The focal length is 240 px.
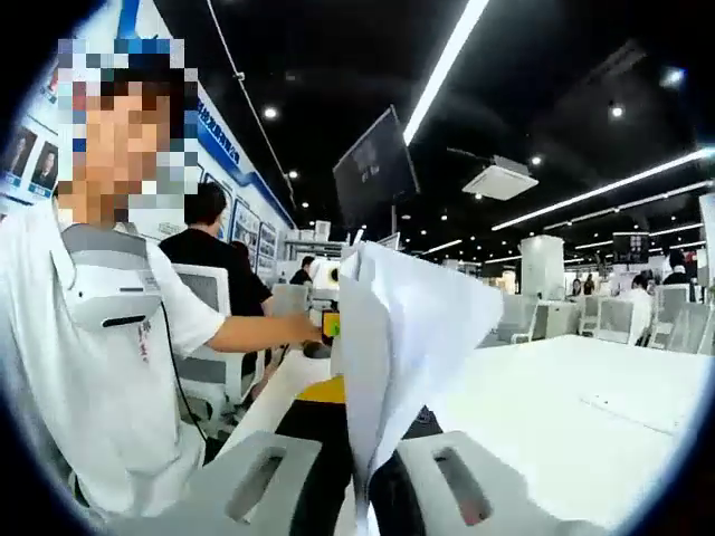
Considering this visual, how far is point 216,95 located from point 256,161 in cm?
154.9

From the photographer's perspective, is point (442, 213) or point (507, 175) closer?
point (507, 175)

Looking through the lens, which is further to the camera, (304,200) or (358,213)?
(304,200)

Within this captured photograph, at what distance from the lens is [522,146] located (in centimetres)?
230.5

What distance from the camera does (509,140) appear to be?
7.463 ft

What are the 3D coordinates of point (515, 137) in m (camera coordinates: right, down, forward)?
(2.059, -1.751, 2.186)

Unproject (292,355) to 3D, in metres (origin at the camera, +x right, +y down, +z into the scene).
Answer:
(-0.177, 0.226, 0.584)

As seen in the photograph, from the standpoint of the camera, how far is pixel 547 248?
509.5cm

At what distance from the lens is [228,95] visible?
5.452ft

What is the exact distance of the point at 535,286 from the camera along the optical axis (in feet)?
17.358

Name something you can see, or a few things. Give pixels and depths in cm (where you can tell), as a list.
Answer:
- dark-shirted person [212, 251]
- white shirt [106, 369]
- dark monitor [375, 169]: 88.0 cm

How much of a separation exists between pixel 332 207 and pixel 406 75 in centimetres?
398.2

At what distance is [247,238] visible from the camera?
308.1cm

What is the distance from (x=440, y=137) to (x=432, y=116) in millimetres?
439

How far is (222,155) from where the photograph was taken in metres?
1.963

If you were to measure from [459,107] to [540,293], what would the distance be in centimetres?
558.5

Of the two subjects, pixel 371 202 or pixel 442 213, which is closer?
pixel 371 202

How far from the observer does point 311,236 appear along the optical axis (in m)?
5.273
